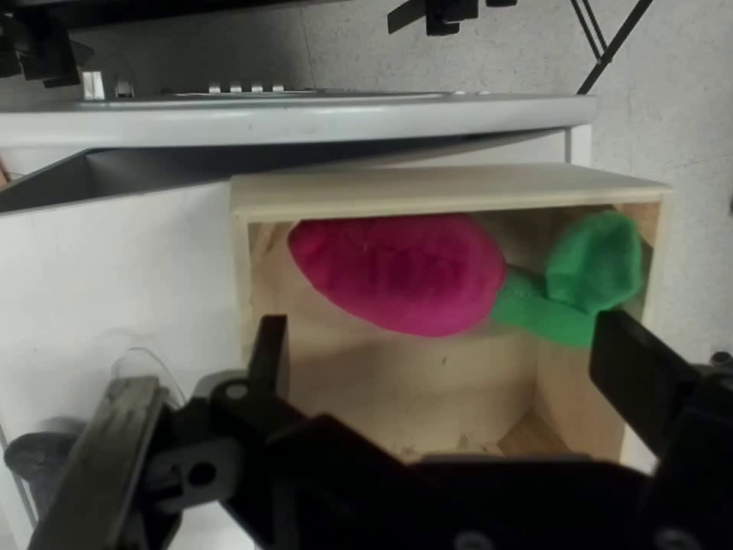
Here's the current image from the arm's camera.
> What depth would a depth sensor at the camera report for the box at (449, 187)?
approx. 173 mm
> Guess how far the toy at (453, 275) is from the lens.
approx. 172 mm
> dist the toy at (453, 275) to point (676, 283)?
approx. 1219 mm
> Quick one: depth of point (676, 283)?
approx. 1216 mm
